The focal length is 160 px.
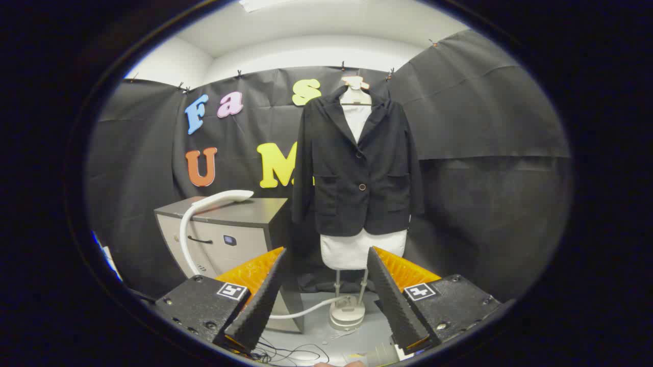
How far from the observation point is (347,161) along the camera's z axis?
571mm

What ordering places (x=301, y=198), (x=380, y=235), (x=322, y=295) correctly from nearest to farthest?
(x=380, y=235)
(x=301, y=198)
(x=322, y=295)

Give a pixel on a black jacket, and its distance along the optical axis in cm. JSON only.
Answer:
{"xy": [357, 168], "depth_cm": 57.1}

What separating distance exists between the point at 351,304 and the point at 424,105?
56.73 inches

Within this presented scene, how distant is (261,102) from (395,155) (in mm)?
934

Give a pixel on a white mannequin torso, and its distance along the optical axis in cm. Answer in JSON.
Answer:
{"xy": [357, 251], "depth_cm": 55.7}

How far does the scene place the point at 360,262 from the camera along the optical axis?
0.550 meters

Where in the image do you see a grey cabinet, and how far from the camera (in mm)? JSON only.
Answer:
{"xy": [229, 229], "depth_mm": 399}

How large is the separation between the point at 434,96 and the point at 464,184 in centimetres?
50.2

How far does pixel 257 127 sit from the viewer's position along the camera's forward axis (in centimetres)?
92.6

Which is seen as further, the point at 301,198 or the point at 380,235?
the point at 301,198

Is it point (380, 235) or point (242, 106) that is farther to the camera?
point (242, 106)

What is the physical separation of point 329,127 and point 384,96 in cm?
76.2

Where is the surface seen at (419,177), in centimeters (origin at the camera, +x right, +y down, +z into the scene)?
(34.2, -3.8, 57.1)

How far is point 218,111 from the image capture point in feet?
2.842

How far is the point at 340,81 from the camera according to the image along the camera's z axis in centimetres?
92.9

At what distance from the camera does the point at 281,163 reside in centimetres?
96.1

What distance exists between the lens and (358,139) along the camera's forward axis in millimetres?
573

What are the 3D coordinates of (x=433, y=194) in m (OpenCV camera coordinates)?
(0.526, 0.055, 0.724)

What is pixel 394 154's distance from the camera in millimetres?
562
